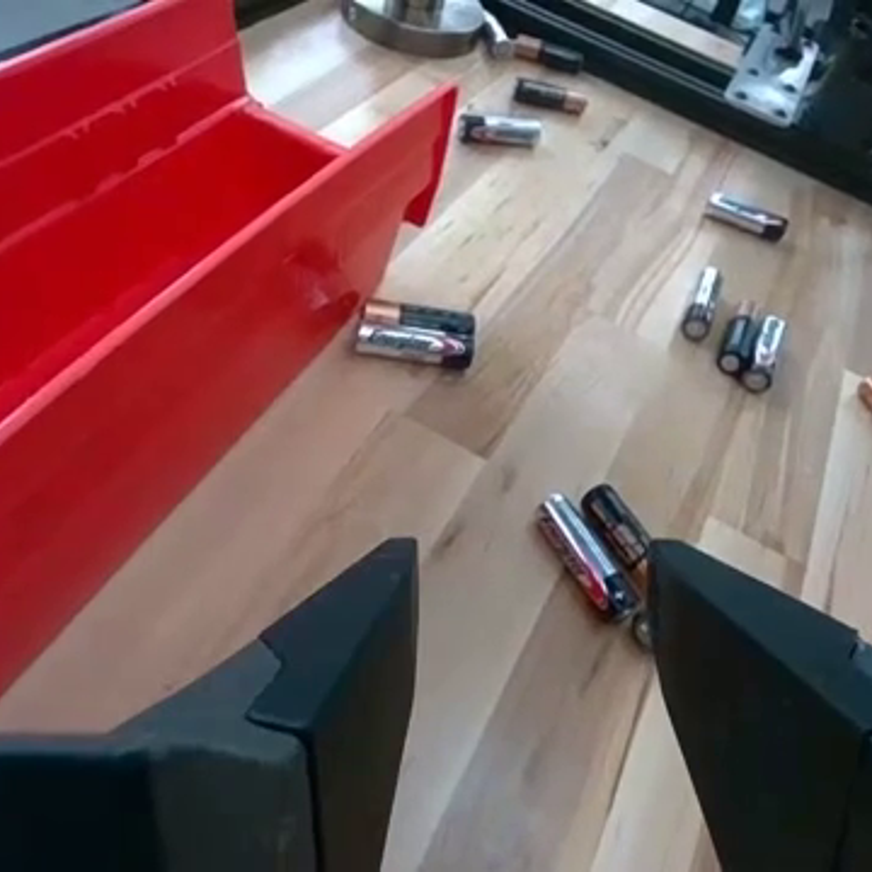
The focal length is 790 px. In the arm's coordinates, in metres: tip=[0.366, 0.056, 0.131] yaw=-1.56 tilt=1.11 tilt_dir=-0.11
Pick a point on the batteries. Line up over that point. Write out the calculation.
Batteries: at (415, 337)
Where the gripper would land: (390, 863)
Gap right in the image ≈ -0.006 m (measured parallel to the ground, though from here the point appears right of the landing spot)
Gap up in the image ≈ 0.196 m
Image right, in the arm's axes = (cos(yaw), sin(yaw)) = (cos(-1.56), sin(-1.56)) = (0.011, -1.000)
Image up, in the arm's axes = (-sin(yaw), cos(yaw)) = (1.000, 0.011)
Move = gap right × image right + gap up × image up = -0.006 × (0.011, -1.000) + 0.196 × (1.000, 0.011) = (0.196, 0.008) m
Target = tip + move = (0.366, 0.056) + (0.196, 0.008) = (0.562, 0.064) m
Distance to move = √(0.196² + 0.008²) = 0.196 m
Lined up before moving (within 0.02 m)? 0.196 ≥ 0.02, so no
